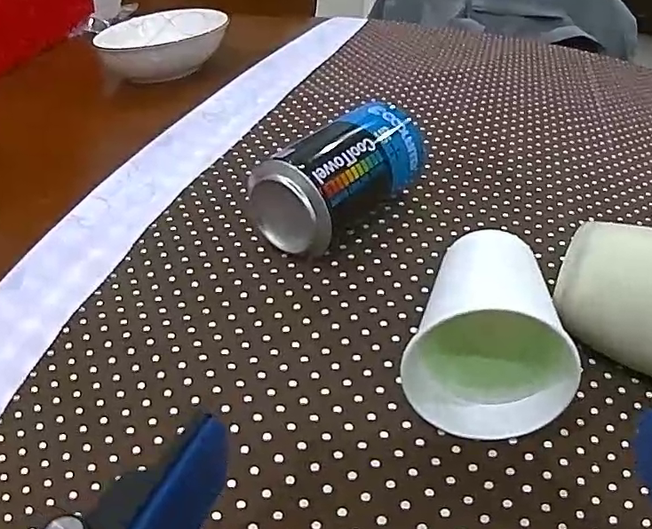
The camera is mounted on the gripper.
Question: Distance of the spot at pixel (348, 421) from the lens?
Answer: about 9.6 in

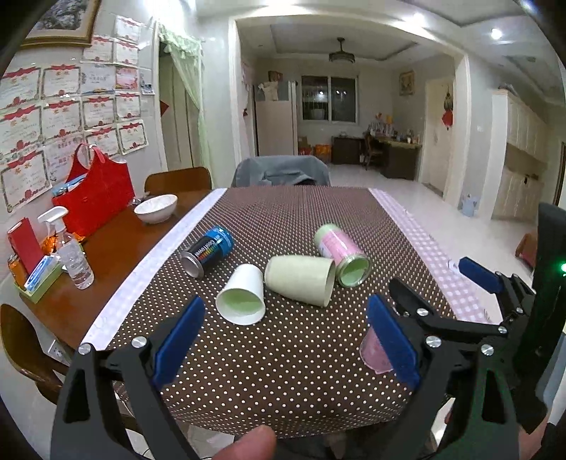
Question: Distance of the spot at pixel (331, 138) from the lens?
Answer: about 187.7 in

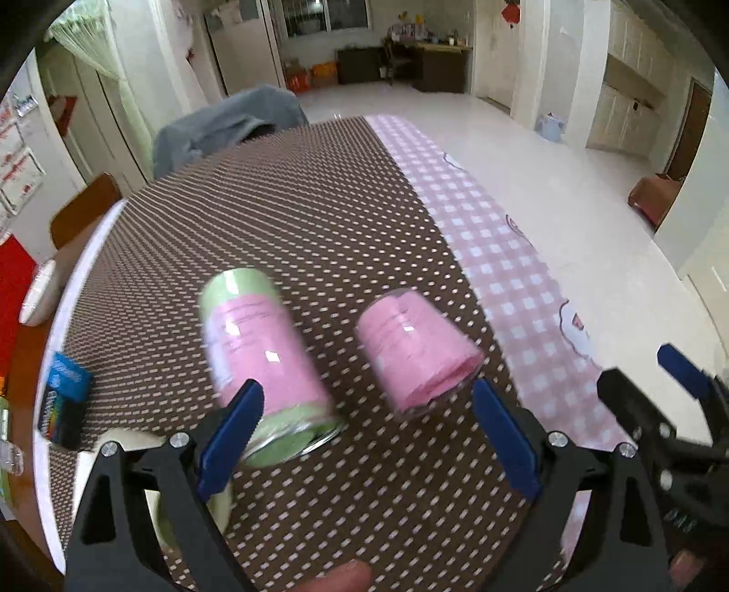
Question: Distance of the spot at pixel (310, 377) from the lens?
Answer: about 6.4 in

